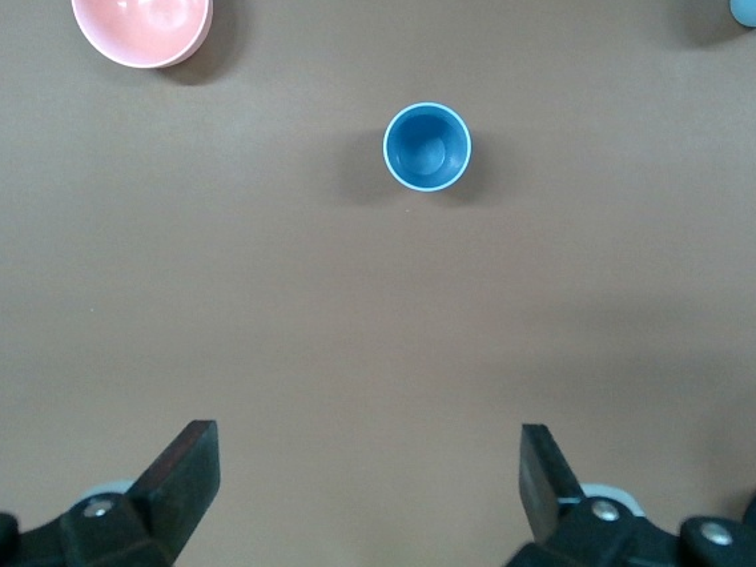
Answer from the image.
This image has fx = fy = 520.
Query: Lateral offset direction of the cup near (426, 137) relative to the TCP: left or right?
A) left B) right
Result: B) right
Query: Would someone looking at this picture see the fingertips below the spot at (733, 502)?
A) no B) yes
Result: A) no
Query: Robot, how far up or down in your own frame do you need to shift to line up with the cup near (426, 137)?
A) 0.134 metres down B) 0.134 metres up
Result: B) 0.134 metres up
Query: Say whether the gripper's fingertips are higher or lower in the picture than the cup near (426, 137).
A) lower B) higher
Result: A) lower
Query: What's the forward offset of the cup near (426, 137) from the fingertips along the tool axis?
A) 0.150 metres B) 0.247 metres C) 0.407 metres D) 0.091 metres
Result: C) 0.407 metres
